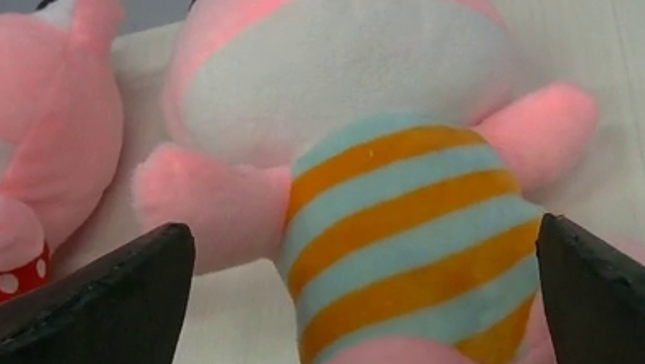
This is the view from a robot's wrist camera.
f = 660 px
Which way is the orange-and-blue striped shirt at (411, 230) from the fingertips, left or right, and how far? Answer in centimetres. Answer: My estimate is 1.1 cm right.
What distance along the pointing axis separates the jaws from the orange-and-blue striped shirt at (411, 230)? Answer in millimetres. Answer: About 5 mm.
